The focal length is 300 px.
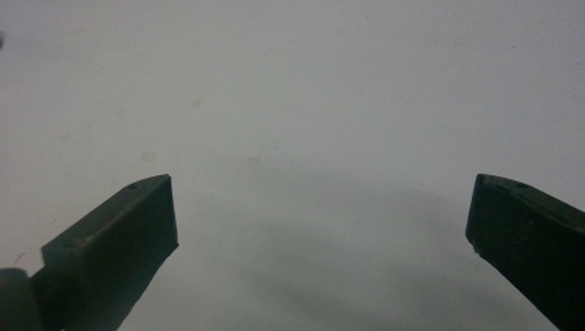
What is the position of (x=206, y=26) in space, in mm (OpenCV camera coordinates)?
(-70, -112, 242)

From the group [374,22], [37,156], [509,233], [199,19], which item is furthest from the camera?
[199,19]

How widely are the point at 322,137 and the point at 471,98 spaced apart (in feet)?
0.275

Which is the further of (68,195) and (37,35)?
(37,35)

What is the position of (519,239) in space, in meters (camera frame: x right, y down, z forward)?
(0.055, 0.018, 0.071)

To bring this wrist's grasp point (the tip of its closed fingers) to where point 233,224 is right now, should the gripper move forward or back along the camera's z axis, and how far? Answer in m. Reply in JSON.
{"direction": "forward", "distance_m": 0.020}

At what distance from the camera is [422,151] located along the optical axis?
5.70 inches

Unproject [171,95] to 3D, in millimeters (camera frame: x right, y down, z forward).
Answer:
(-78, -45, 193)

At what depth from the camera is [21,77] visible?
230 mm

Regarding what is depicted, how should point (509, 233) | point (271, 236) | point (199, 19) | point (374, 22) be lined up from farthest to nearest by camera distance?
1. point (199, 19)
2. point (374, 22)
3. point (271, 236)
4. point (509, 233)

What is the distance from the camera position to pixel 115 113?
0.189 m

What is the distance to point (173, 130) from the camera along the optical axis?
0.567ft

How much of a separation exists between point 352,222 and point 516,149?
8.6 cm

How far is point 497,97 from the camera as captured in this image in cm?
15.9

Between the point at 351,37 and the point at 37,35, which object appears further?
the point at 37,35

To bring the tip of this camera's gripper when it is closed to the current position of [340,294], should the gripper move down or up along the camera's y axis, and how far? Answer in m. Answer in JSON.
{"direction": "down", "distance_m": 0.042}

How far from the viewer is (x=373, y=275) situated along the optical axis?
0.373ft

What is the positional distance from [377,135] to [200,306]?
0.112 m

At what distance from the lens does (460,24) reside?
20.0 cm

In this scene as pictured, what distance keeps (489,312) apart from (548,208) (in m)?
0.057

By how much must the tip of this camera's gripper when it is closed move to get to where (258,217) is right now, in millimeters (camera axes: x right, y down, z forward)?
(-24, 17, 21)

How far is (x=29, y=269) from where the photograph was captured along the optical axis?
0.398ft

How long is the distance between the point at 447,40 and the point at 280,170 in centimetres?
14.1

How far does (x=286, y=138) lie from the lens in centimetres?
15.9

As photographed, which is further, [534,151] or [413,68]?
[413,68]

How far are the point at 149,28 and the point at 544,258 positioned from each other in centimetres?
29.3

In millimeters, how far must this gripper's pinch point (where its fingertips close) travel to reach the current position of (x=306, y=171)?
33
